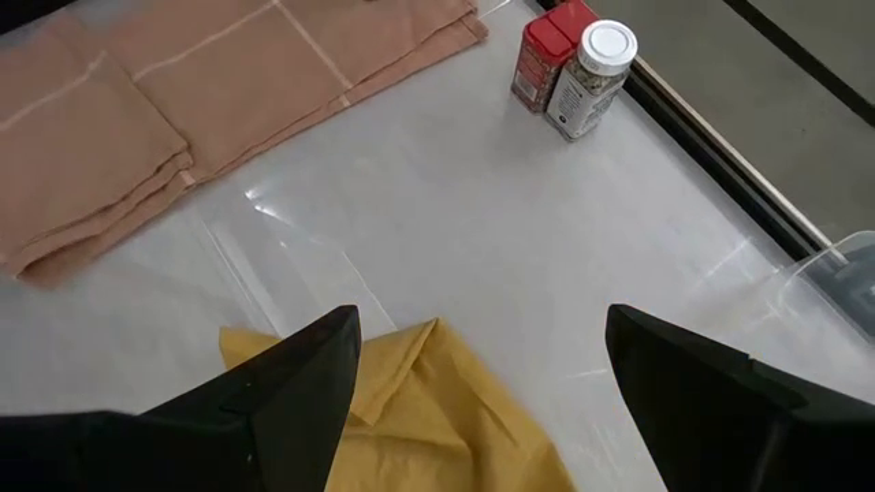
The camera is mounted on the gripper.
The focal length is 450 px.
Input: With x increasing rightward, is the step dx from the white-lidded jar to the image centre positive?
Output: no
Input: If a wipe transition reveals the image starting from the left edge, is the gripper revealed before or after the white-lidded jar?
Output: before
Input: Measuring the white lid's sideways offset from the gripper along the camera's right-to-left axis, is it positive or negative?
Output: negative
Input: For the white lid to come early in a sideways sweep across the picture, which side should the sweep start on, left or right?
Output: right
